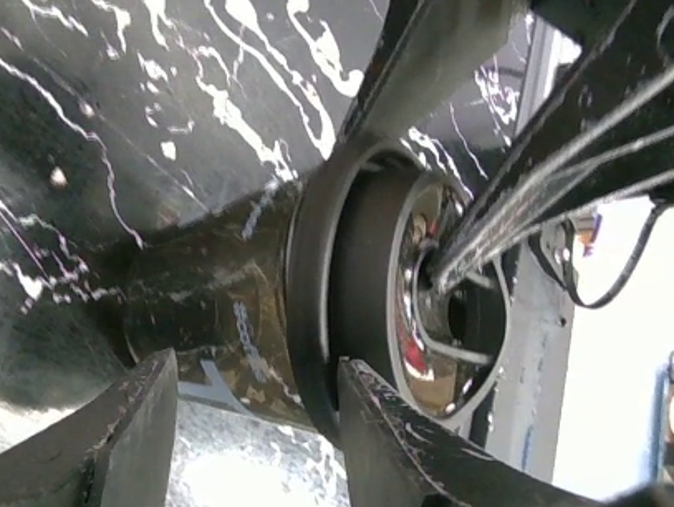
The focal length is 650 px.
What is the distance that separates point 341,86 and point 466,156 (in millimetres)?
138

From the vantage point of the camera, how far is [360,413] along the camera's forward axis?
122 millimetres

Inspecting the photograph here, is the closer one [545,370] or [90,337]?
[90,337]

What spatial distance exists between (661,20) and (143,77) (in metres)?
0.170

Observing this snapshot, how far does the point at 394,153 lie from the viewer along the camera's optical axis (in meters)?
0.177

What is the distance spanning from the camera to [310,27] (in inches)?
12.57

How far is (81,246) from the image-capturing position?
0.207 m

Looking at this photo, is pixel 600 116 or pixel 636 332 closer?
pixel 600 116

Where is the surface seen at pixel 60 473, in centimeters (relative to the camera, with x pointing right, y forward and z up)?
(-3.4, 7.5, -2.7)

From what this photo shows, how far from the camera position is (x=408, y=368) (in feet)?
0.510

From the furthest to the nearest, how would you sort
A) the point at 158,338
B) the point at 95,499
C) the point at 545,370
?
the point at 545,370 → the point at 158,338 → the point at 95,499

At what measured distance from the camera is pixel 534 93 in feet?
1.827

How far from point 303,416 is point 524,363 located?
1.198 ft

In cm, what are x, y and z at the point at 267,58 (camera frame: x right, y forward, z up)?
(-3.2, 29.2, 8.7)

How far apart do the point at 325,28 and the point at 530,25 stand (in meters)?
0.299

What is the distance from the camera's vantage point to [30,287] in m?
0.191

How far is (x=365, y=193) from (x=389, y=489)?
82mm

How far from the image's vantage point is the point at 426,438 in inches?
3.78

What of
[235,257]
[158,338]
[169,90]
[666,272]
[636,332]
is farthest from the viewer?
[666,272]

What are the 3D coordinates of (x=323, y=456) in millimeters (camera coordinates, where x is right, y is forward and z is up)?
(-6, 299, -95)

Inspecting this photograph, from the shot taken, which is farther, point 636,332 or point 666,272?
point 666,272

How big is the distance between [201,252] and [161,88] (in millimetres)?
90

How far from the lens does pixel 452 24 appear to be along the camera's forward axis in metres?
0.174
